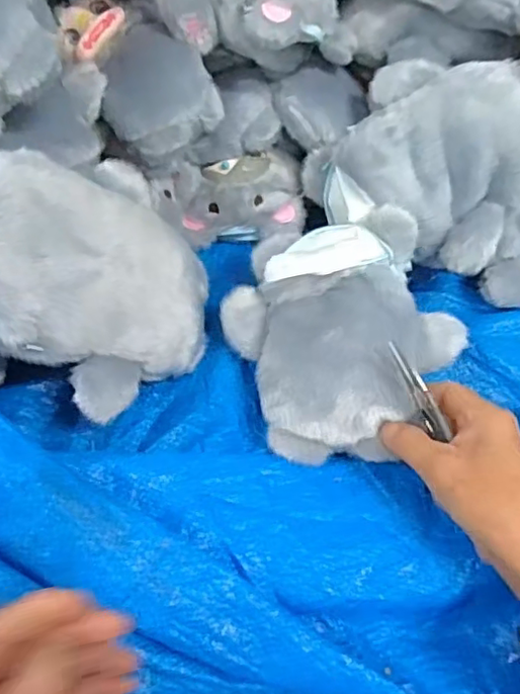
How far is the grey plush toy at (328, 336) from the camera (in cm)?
42.7
